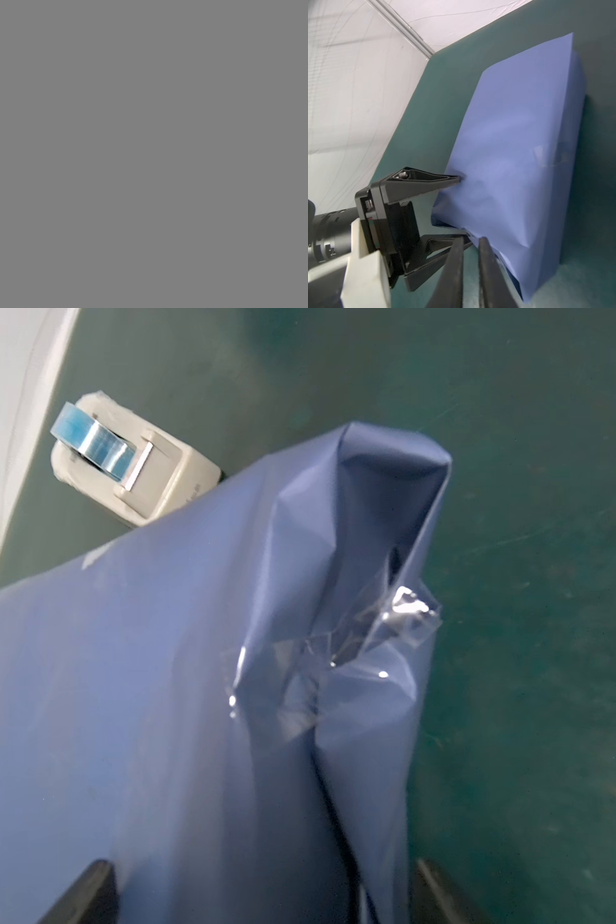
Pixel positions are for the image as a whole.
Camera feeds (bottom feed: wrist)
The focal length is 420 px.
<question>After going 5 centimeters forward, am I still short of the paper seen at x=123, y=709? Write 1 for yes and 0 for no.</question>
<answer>0</answer>
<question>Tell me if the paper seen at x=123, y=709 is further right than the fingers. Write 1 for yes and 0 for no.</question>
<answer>0</answer>
